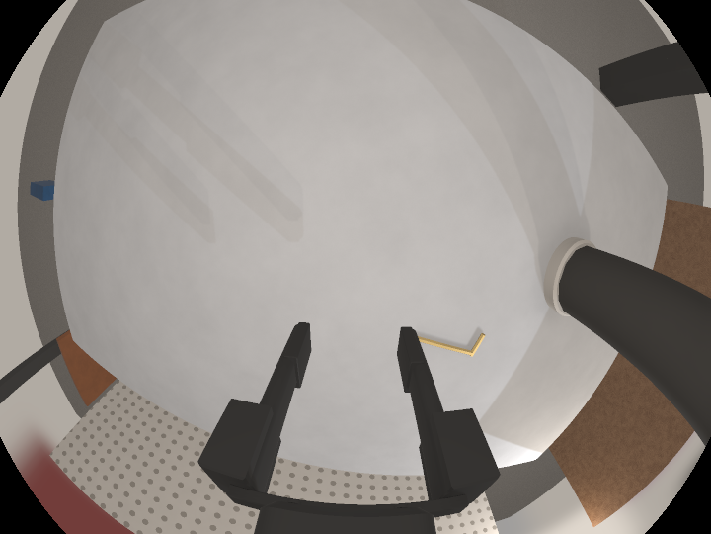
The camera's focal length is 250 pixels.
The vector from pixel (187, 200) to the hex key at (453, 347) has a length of 30 cm.
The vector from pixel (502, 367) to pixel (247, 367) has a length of 30 cm.
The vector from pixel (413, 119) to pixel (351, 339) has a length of 21 cm.
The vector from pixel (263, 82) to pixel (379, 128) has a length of 11 cm.
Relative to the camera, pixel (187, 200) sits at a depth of 19 cm.
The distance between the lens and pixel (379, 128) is 18 cm.
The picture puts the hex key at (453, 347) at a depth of 23 cm.
